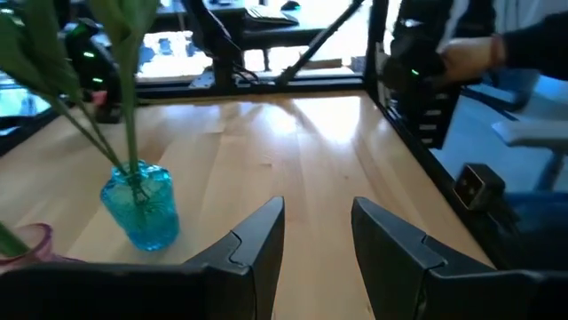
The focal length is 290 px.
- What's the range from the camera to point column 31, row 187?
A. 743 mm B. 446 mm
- B
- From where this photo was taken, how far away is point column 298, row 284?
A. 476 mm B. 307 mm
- B
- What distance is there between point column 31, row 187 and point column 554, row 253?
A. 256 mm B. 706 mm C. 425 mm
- B
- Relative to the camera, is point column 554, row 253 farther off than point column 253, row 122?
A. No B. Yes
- A
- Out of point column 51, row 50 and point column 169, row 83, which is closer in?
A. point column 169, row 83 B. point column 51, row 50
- B
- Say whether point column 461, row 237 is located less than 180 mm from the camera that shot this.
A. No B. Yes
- A
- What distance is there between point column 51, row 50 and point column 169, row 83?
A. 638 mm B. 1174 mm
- A
